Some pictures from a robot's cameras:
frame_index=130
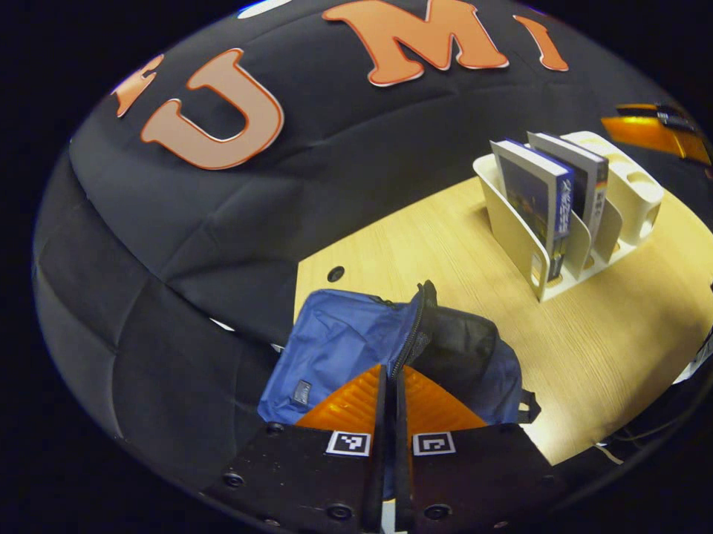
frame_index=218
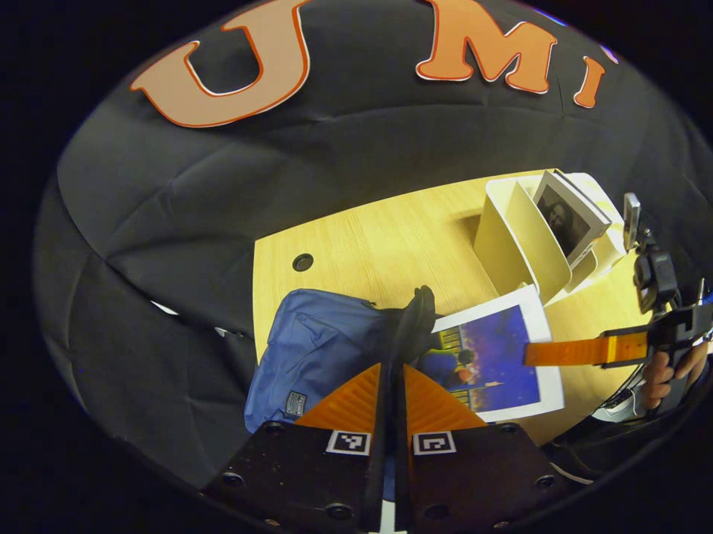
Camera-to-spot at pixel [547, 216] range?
36.3 cm

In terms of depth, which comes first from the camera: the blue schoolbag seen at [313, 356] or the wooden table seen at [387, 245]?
the blue schoolbag

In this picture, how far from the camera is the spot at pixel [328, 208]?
63.1 cm

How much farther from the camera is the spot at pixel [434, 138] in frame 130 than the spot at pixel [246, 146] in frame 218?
11.9 cm

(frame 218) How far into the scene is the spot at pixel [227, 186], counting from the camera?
43.7 cm

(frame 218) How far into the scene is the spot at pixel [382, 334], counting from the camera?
36.2 cm

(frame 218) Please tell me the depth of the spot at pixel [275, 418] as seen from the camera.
28.6 cm

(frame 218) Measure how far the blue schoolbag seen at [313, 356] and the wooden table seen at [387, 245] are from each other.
35.9 cm

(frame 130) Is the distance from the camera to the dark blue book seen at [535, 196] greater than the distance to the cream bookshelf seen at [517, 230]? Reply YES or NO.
NO

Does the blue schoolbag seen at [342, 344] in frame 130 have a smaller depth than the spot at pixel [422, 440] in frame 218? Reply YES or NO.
NO

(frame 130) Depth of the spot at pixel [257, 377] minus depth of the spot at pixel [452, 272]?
22.0 cm

